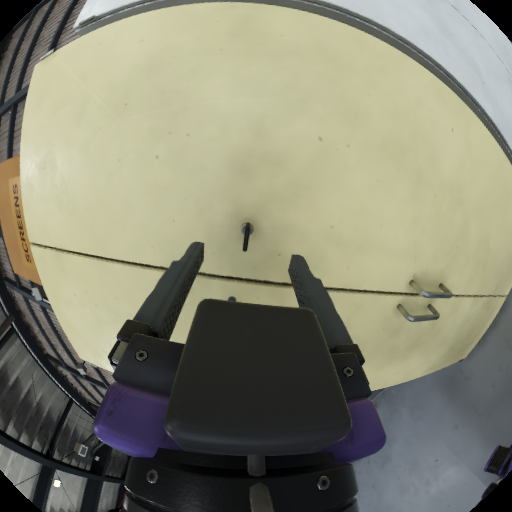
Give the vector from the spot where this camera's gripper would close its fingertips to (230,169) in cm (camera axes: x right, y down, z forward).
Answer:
(-2.2, -9.9, 4.4)

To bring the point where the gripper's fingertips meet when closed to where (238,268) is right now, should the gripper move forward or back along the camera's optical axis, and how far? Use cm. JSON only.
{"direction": "forward", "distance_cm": 9.9}

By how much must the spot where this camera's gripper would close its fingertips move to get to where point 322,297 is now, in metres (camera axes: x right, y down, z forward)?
(0.047, 0.024, -0.056)

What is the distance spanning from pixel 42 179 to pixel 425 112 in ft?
2.065

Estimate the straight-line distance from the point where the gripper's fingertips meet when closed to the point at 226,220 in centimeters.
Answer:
8.8

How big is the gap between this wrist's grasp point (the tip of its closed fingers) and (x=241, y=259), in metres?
0.094

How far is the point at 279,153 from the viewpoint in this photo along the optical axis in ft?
0.674

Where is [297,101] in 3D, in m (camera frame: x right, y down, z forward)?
(0.047, -0.175, 0.177)

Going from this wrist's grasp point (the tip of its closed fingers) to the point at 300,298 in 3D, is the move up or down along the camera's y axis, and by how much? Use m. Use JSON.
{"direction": "down", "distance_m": 0.027}

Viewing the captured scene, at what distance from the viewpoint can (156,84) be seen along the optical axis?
15.9cm

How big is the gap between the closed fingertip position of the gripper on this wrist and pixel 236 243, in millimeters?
87

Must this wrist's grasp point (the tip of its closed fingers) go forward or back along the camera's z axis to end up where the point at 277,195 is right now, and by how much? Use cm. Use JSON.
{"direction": "forward", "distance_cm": 5.8}

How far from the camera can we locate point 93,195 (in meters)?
0.214

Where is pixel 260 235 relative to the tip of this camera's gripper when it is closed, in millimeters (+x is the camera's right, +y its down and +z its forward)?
(13, -26, 80)

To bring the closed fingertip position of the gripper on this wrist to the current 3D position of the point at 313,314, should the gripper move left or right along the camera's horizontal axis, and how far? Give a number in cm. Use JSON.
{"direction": "right", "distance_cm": 2.2}

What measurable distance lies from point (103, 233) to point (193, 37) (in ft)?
0.981

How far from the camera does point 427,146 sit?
18.8 centimetres

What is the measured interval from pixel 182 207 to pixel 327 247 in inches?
7.61

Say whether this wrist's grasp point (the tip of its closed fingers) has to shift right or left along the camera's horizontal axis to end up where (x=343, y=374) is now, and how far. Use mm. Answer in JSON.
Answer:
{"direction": "right", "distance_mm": 36}

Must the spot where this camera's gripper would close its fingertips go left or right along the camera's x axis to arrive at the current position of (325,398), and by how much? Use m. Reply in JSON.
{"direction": "right", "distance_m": 0.019}
